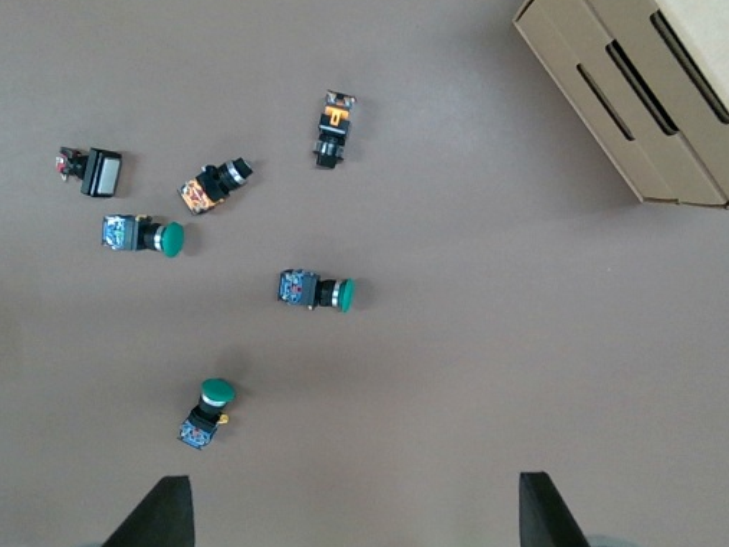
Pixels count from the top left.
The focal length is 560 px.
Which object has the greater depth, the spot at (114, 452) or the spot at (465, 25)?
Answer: the spot at (114, 452)
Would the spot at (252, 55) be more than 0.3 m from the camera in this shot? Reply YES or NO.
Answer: YES
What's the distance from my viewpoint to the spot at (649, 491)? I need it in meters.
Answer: 0.653 m
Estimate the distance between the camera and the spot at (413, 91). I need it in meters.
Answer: 0.594 m
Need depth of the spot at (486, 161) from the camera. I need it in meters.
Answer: 0.602 m
